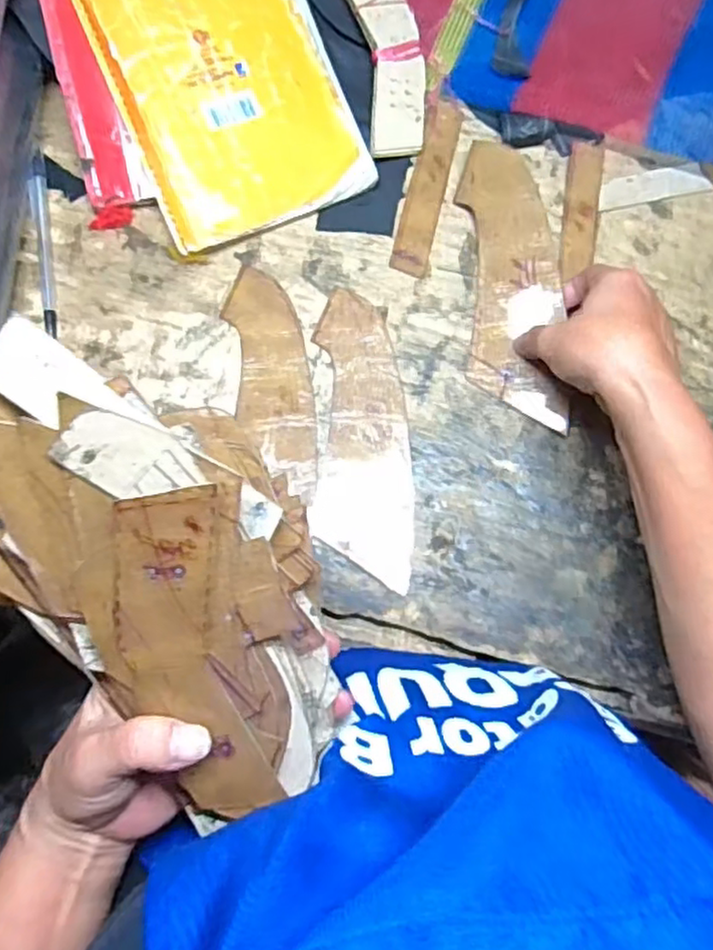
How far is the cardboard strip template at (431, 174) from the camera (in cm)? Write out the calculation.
Opposite edges: (446, 97), (406, 274)
True size ≈ 12.8 cm
Size in pixels = √((446 − 406)² + (274 − 97)²) = 181 px
Focal length ≈ 690 px
Depth = focal length × true size ÷ size in pixels = 690 × 12.8 ÷ 181 = 48.8 cm
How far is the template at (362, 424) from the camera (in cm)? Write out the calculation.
Opposite edges: (364, 298), (364, 571)
True size ≈ 17.5 cm
Size in pixels = 571 − 298 = 273 px
Depth = focal length × true size ÷ size in pixels = 690 × 17.5 ÷ 273 = 44.2 cm
